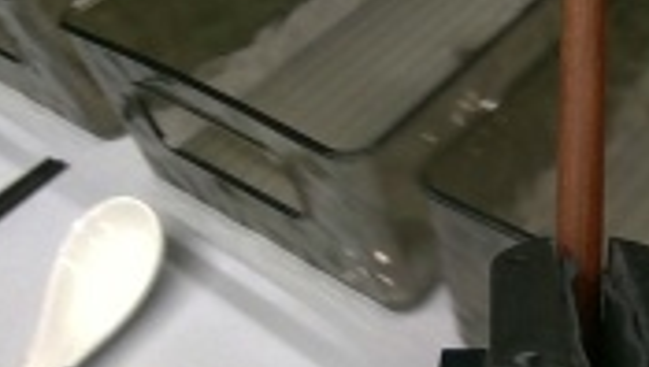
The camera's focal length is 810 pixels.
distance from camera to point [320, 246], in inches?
11.3 in.
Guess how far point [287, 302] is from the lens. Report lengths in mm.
298 mm.
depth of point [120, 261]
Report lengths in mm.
312 mm.
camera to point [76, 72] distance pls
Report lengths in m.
0.371 m.
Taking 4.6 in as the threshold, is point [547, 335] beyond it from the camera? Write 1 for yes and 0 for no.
0
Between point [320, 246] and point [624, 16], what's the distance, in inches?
5.4 in.
